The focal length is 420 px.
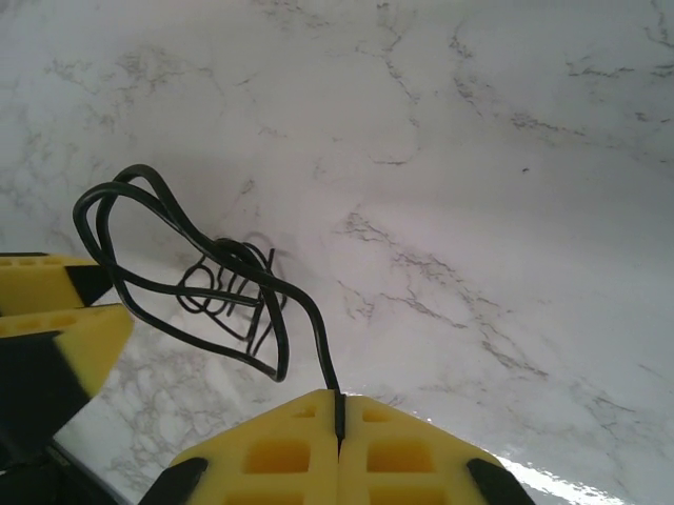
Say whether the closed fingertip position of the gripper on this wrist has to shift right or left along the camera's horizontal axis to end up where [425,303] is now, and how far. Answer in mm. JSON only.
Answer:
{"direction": "right", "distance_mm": 44}

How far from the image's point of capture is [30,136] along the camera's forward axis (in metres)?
0.456

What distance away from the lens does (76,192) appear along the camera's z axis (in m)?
0.399

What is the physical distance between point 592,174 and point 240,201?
7.95 inches

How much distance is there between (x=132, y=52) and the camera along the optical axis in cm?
35.0

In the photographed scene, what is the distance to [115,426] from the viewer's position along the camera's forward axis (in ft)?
1.183

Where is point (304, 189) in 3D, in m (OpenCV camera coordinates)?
(-0.019, -0.040, 0.250)

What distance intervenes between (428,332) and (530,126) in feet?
0.351

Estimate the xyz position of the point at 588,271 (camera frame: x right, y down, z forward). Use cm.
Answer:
(10.4, 0.7, 17.1)

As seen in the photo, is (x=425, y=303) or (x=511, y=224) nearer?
(x=511, y=224)

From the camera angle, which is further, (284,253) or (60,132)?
(60,132)

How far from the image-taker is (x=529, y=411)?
0.182 meters

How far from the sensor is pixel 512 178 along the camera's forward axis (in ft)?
0.614

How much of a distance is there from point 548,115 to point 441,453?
0.540 feet

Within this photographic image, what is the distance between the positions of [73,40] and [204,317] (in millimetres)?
322

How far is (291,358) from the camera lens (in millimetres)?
255

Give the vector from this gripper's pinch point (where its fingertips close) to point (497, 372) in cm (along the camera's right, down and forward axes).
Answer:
(7.3, 1.8, 9.7)

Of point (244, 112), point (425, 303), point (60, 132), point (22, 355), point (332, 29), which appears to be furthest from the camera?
point (60, 132)

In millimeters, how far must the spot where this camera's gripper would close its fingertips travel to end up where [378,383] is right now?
135

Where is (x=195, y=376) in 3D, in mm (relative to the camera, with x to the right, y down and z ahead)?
(-104, 88, 303)

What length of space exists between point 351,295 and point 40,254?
189mm

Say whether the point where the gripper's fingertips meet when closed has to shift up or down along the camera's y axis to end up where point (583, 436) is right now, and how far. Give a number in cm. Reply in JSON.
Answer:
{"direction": "down", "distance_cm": 4.0}

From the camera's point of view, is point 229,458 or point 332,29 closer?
point 229,458

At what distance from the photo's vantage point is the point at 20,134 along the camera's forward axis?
46.9cm

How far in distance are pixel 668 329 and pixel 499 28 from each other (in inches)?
5.76

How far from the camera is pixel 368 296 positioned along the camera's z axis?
226 millimetres

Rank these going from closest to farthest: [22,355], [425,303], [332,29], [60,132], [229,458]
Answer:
[229,458], [22,355], [425,303], [332,29], [60,132]
